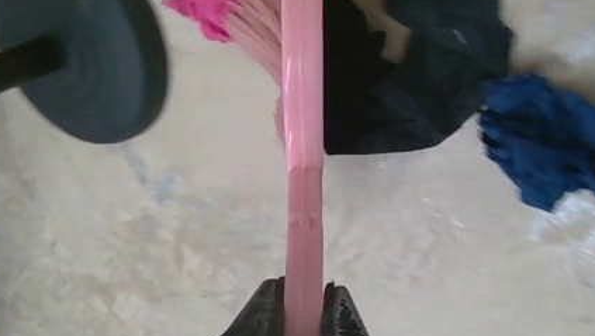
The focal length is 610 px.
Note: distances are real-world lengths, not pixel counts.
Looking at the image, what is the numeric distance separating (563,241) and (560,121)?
58 mm

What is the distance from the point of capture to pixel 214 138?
1.005 ft

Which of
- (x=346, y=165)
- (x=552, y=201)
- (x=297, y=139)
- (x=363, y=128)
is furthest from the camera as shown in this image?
(x=346, y=165)

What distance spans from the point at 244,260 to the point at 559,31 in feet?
0.68

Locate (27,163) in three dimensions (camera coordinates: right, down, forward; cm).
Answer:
(-17.4, -0.2, 40.3)

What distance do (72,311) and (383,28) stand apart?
355 mm

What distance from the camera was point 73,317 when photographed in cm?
47.3

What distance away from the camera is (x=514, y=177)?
8.38 inches

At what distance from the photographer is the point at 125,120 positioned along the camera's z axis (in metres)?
0.31

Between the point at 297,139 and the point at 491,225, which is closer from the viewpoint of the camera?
the point at 297,139

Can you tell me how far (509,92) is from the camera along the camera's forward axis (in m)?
0.20

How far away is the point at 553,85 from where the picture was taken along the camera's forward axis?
206mm

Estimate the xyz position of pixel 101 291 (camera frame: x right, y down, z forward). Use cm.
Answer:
(-13.7, 8.8, 43.3)

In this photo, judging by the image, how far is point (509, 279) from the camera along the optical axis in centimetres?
25.4

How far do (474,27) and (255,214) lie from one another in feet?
0.52

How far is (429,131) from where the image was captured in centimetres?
21.6

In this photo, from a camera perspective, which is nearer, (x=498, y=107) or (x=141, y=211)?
(x=498, y=107)

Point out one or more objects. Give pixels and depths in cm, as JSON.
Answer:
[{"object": "pink brush", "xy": [301, 103], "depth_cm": 14.3}, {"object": "dark navy scrap", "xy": [410, 61], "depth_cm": 21.8}, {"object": "stand", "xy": [79, 33], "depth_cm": 29.4}]
